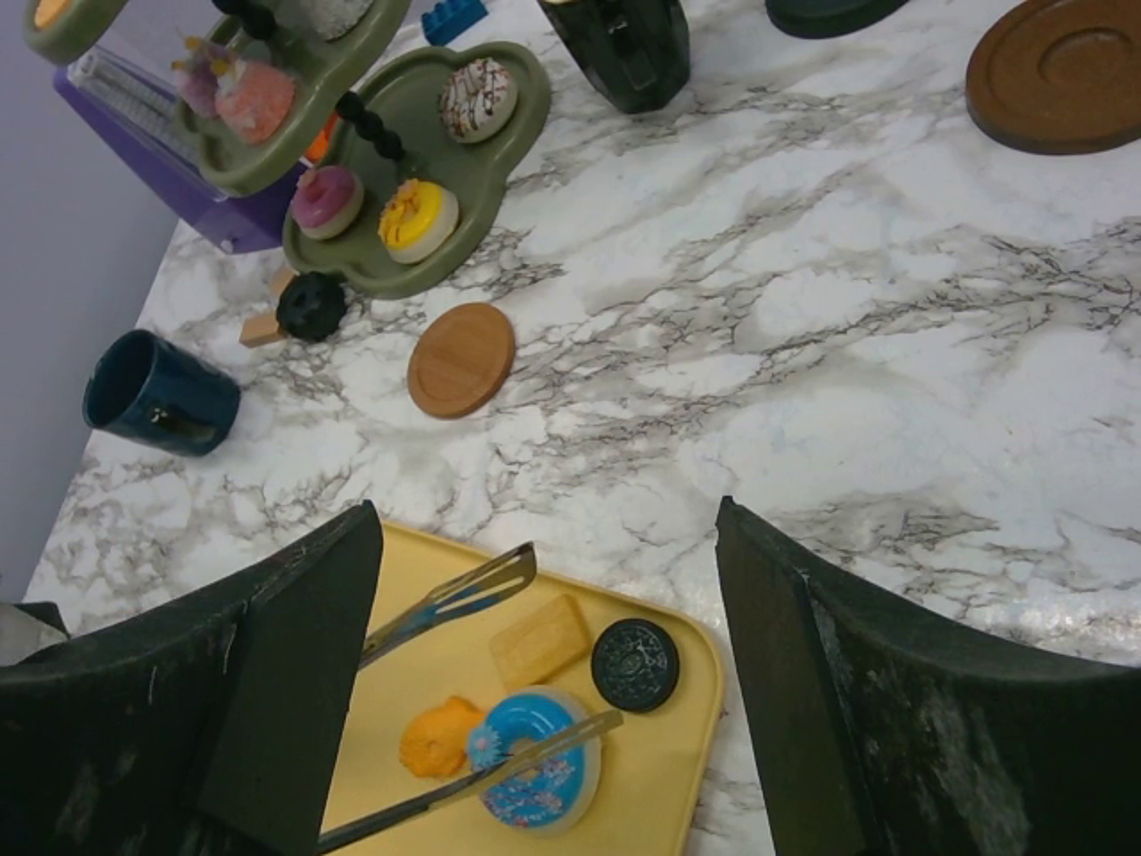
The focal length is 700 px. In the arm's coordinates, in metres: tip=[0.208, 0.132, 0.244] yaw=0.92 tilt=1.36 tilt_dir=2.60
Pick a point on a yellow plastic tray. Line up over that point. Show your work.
Yellow plastic tray: at (655, 753)
Spot straight below the gripper: (788, 660)
Gap right in the image ≈ -0.071 m
Gap up in the image ≈ -0.039 m
Image right, in the arm's axes = (cos(yaw), sin(yaw)) = (cos(0.92), sin(0.92)) = (0.606, 0.796)
Image up, in the arm's axes = (-sin(yaw), cos(yaw)) = (-0.796, 0.606)
Move = gap right * image right + gap up * image up = -0.071 * (0.606, 0.796) + (-0.039) * (-0.796, 0.606) = (-0.012, -0.080) m
Target = tip + move = (0.208, 0.132) + (-0.012, -0.080) = (0.196, 0.052) m
Length of the move = sqrt((-0.012)^2 + (-0.080)^2) = 0.081 m
Lined up before moving (within 0.02 m)? 0.081 >= 0.02, so no
